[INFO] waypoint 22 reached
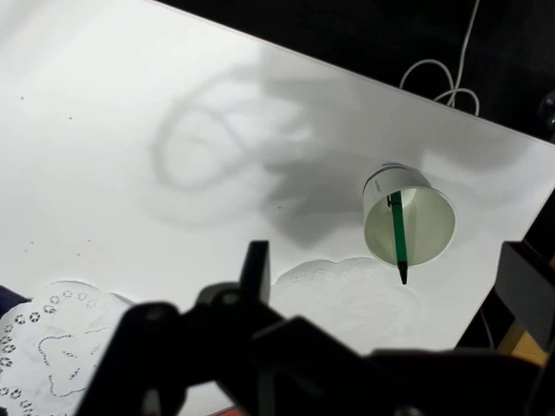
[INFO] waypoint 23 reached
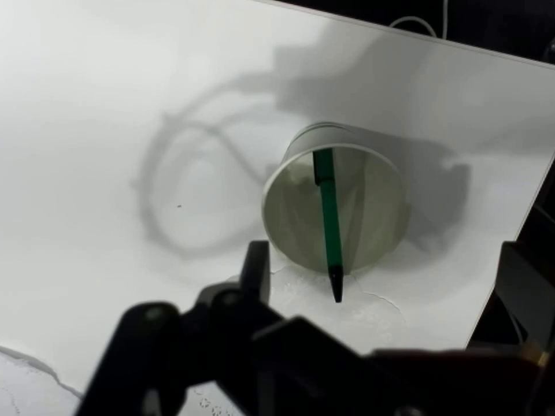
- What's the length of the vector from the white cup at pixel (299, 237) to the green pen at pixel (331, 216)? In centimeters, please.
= 2.4
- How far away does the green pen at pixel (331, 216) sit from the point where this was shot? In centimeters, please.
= 27.2
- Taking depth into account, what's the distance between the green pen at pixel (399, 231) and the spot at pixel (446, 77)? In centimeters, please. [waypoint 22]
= 94.1
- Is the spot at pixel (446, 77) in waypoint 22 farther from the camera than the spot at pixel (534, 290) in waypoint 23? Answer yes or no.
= Yes
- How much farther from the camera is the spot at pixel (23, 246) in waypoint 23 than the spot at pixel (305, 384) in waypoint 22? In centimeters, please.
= 30.4
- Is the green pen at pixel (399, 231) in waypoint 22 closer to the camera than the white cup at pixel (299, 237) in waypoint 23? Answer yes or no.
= No
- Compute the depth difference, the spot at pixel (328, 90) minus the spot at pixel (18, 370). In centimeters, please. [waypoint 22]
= -13.9
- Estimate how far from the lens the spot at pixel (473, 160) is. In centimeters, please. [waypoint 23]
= 34.5
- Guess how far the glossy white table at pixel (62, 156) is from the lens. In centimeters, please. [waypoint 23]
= 34.9
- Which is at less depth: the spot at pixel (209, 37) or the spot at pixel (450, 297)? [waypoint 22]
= spot at pixel (209, 37)
